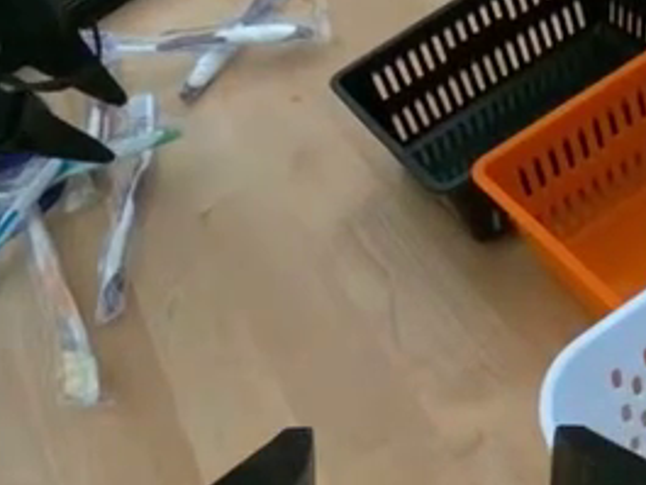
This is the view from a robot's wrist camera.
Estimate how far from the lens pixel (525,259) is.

About 34.0 cm

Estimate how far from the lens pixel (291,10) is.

About 56.8 cm

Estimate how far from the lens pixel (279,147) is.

About 46.4 cm

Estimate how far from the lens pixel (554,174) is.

About 31.9 cm

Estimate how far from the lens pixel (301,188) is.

About 43.2 cm

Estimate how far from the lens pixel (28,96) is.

About 41.1 cm

